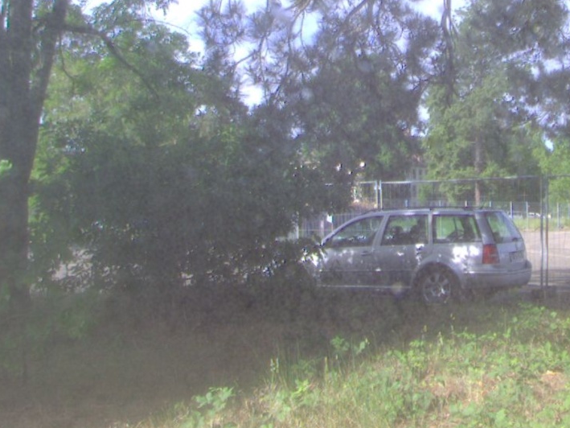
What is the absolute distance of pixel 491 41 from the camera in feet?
35.6

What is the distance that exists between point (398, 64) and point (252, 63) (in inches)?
70.2

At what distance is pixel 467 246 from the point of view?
10.9m

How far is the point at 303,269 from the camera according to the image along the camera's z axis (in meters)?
10.1

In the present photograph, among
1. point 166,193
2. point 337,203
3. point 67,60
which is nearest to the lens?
point 166,193

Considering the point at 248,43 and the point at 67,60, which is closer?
the point at 248,43

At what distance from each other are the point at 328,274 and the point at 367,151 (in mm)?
1986

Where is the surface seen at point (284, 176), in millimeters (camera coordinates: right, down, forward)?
(13, -456, 10031)

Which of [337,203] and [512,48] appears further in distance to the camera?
[512,48]

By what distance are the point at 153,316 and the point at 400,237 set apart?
4031 mm

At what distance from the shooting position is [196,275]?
893 cm

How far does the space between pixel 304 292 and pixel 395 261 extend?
202 cm

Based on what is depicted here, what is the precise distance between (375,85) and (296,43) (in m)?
1.76

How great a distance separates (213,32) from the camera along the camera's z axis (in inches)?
321

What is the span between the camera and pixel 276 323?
9137 millimetres

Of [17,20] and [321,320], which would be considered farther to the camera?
[321,320]

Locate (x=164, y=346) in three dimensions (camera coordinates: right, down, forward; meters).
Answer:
(-1.23, 1.32, 8.39)

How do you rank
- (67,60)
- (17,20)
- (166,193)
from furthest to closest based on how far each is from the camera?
(67,60) > (166,193) > (17,20)

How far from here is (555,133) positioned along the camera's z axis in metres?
12.0

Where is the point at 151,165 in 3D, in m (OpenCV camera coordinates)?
(-1.29, -0.46, 7.96)

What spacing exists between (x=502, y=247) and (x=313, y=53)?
4.23 m

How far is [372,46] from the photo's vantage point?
901 cm

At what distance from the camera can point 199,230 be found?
8.37 meters
